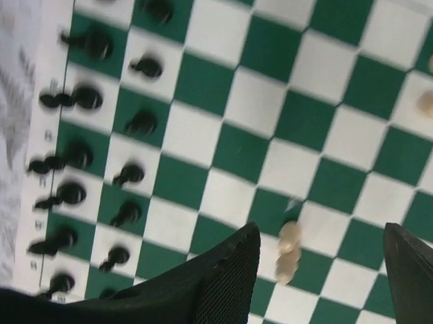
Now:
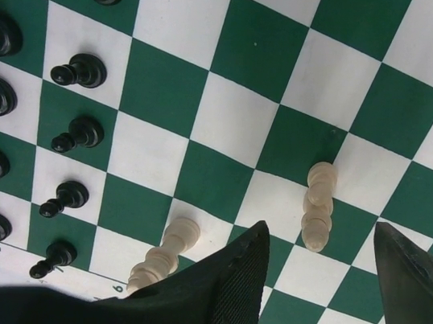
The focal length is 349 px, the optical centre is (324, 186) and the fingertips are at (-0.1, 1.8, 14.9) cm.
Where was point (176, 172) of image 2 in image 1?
[190, 234]
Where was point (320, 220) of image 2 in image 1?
[287, 262]
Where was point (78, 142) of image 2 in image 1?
[125, 219]
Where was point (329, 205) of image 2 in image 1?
[296, 251]
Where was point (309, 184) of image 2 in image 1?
[281, 237]
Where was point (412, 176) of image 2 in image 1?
[354, 227]
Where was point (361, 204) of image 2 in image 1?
[320, 249]
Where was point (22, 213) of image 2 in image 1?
[82, 273]
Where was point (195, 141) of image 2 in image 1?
[202, 213]
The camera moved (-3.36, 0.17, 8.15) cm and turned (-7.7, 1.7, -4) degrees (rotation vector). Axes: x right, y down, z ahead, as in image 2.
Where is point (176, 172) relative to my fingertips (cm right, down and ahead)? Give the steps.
Match in image 1: (190, 234)
Lens distortion: small
Corrected for the turn = (190, 234) rotated by (7.7, -1.7, 4) degrees = (178, 177)
Disparity in y = 177 - 172 = 5 px, too small to triangulate
Depth ~ 18.7 cm
Right of the camera = (x - centre x) * depth / focal length = (176 - 324) * 18.7 / 349 = -7.9 cm
Down from the camera = (y - centre y) * depth / focal length = (172 - 186) * 18.7 / 349 = -0.8 cm
From the fingertips = (right, down, depth) - fingertips = (-7.9, -0.8, 18.7) - (-0.1, 1.8, 14.9) = (-7.8, -2.6, 3.8) cm
Would the fingertips close on that exact spot? no
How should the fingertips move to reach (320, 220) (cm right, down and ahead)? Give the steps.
Match in image 1: (287, 262)
Lens distortion: small
Corrected for the turn = (287, 262) rotated by (7.7, -1.7, 4) degrees = (274, 211)
Disparity in x = 274 - 320 = -46 px
Pixels from centre = 274 - 324 = -50 px
Depth = (focal length * move right - pixels from centre * move ahead) / disparity = (349 * (-3.36) - (-50) * 8.15) / (-46) = (-1172.64 - (-407.5)) / (-46) = -765.14 / (-46) = 16.6 cm
Right of the camera = (x - centre x) * depth / focal length = (320 - 324) * 16.6 / 349 = -0.2 cm
Down from the camera = (y - centre y) * depth / focal length = (220 - 186) * 16.6 / 349 = 1.6 cm
From the fingertips = (right, down, depth) - fingertips = (-0.2, 1.6, 16.6) - (-0.1, 1.8, 14.9) = (-0.1, -0.2, 1.7) cm
Would the fingertips close on that exact spot? maybe
